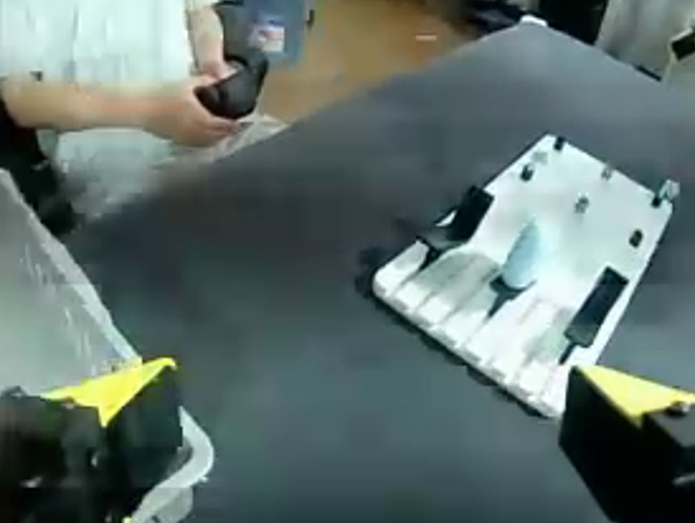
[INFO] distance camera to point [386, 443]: 11.4 inches
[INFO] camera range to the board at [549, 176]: 18.7 inches
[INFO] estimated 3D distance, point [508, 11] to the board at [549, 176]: 83.1 inches
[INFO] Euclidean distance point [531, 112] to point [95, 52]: 27.0 inches
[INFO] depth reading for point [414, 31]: 99.9 inches
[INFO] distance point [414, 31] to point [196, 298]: 99.9 inches
